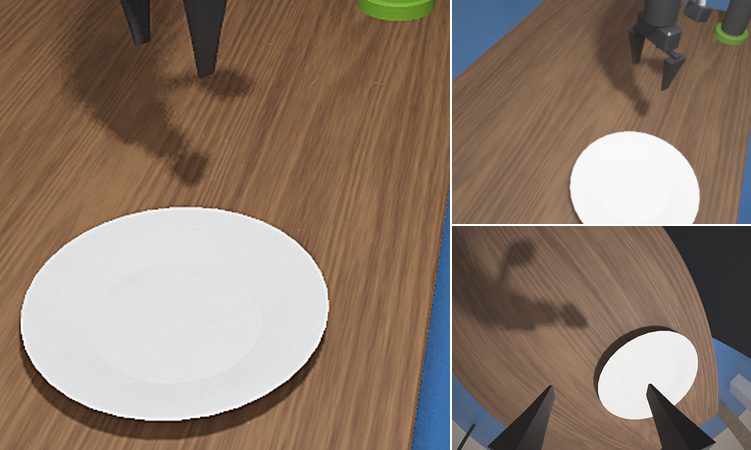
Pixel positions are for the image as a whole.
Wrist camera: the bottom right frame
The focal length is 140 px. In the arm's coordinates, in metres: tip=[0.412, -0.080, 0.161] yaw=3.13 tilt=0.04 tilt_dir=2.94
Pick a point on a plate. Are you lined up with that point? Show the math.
Plate: at (644, 367)
Where the gripper would land: (596, 337)
Offset right in the picture ≈ 0.092 m
Offset up in the picture ≈ -0.065 m
Picture right, in the arm's axes = (cos(yaw), sin(yaw)) = (cos(3.13), sin(3.13)) = (-1.000, 0.012)
Picture up, in the arm's axes = (-sin(yaw), cos(yaw)) = (-0.012, -1.000)
Move = offset right × picture right + offset up × picture up = 0.092 × (-1.000, 0.012) + (-0.065) × (-0.012, -1.000) = (-0.091, 0.066) m
Goal = tip + move = (0.412, -0.080) + (-0.091, 0.066) = (0.321, -0.014) m
Length of the move = √((-0.091)² + 0.066²) = 0.112 m
Lined up (within 0.02 m)? 0.112 ≥ 0.02, so no
